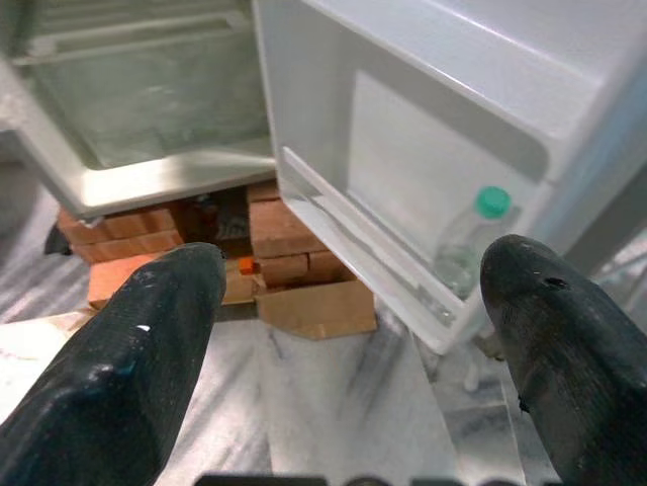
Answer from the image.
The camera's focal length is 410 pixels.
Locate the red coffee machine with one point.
Not in this picture
Locate the bottle with one point.
(466, 243)
